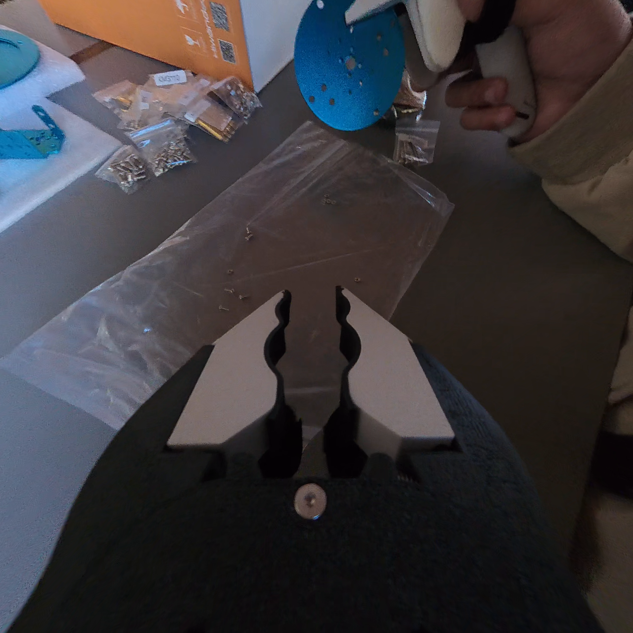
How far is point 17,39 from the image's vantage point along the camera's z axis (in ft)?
0.878

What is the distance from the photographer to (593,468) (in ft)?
0.543

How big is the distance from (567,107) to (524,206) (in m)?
0.071

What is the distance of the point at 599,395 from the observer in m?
0.181

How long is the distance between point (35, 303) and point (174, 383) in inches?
7.59

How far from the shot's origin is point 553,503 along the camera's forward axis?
15.5 centimetres

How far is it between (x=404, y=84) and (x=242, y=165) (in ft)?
0.604

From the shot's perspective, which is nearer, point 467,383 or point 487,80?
point 467,383

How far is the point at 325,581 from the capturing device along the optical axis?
0.133 ft

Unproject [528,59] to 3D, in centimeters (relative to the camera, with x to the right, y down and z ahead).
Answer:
(15.6, -18.9, 19.5)

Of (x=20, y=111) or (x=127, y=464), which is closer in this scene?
(x=127, y=464)

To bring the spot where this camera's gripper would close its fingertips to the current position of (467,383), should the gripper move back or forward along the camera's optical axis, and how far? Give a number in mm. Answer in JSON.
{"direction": "forward", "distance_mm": 27}

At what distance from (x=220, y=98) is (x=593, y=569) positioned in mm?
445

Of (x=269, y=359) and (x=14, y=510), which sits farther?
(x=14, y=510)

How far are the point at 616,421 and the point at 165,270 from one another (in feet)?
1.067

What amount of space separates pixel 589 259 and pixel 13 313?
0.444m

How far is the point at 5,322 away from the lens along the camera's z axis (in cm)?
18.2

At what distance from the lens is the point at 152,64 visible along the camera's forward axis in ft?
0.983

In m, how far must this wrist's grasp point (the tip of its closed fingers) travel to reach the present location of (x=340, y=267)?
0.065

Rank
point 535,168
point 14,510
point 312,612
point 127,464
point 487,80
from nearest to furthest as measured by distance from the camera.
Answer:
point 312,612 → point 127,464 → point 14,510 → point 487,80 → point 535,168

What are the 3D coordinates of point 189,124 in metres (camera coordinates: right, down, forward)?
(-0.121, -0.183, 0.253)

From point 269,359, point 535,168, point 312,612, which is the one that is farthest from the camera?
point 535,168

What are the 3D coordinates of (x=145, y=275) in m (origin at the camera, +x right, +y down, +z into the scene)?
(-0.129, -0.031, 0.200)

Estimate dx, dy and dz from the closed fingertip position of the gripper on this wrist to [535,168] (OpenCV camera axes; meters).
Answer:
(0.194, -0.116, 0.083)

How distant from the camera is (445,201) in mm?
241

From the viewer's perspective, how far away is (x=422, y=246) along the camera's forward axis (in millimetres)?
221

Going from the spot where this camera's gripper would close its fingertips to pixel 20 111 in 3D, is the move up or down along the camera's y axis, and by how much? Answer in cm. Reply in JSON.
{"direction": "up", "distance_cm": 18.2}
